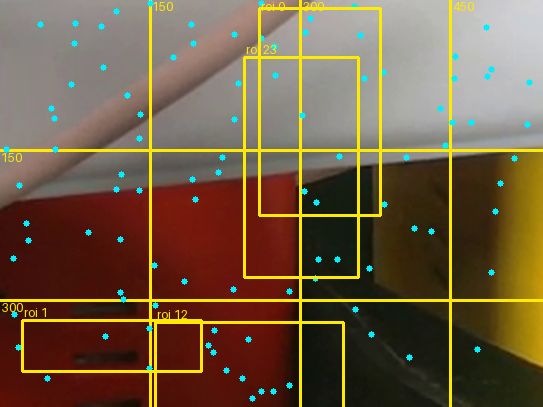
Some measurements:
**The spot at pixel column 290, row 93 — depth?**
around 8.1 centimeters

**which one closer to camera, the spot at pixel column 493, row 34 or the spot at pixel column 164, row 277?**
the spot at pixel column 493, row 34

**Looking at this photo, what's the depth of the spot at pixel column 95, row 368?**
around 10.4 centimeters

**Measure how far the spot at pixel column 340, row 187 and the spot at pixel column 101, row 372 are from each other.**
around 10.7 centimeters

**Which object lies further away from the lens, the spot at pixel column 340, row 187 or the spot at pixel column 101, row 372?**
the spot at pixel column 340, row 187

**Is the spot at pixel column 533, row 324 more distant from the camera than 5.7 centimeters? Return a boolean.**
true

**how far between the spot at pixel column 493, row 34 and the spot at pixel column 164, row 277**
around 4.3 centimeters

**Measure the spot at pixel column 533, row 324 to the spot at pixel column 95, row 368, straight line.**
around 5.0 centimeters

